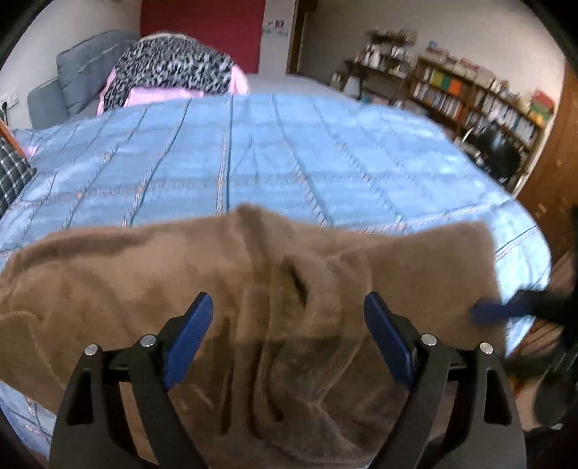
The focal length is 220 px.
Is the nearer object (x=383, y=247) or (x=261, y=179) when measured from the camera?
(x=383, y=247)

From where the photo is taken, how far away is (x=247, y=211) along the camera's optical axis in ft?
0.763

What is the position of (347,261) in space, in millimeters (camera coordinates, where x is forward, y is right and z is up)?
(161, 46, -18)

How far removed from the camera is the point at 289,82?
196.0 cm

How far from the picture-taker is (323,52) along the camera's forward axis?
10.080 feet

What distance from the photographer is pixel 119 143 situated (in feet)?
1.256

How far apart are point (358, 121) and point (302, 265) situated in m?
0.659

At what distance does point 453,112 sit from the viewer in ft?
5.292

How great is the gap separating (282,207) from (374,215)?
14.3 cm

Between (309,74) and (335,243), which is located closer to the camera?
(335,243)

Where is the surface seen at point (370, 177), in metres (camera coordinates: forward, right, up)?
(0.405, 0.167, 0.119)

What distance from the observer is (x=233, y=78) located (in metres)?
0.844

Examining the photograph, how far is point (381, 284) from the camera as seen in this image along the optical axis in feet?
0.487

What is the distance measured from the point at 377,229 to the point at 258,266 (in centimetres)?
19.2

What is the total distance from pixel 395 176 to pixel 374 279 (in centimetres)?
36.2

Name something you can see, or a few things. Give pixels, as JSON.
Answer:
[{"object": "grey cushion", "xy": [86, 69]}, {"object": "dark plaid cloth", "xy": [12, 172]}, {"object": "red panel", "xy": [199, 33]}]

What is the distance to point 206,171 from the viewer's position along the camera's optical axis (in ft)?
1.132

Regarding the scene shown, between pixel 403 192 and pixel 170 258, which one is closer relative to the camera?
pixel 170 258
